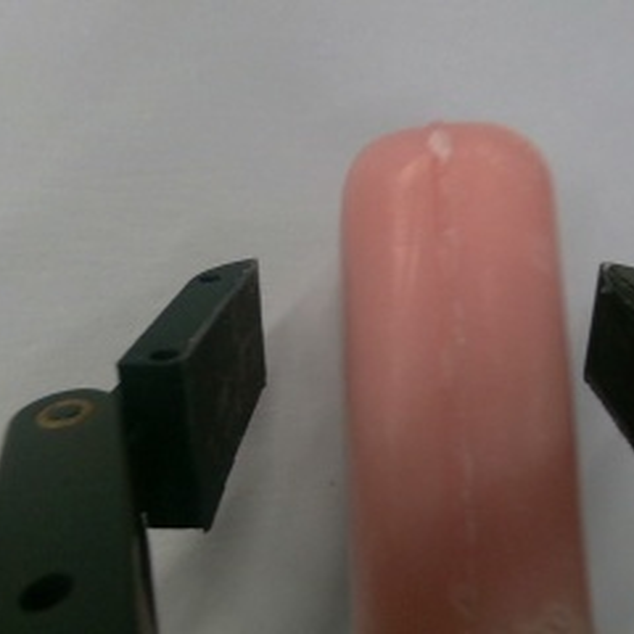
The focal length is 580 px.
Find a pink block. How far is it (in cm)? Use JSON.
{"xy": [466, 521], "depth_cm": 6.8}
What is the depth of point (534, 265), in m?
0.075
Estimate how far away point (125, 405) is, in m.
0.072
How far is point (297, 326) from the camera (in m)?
0.124
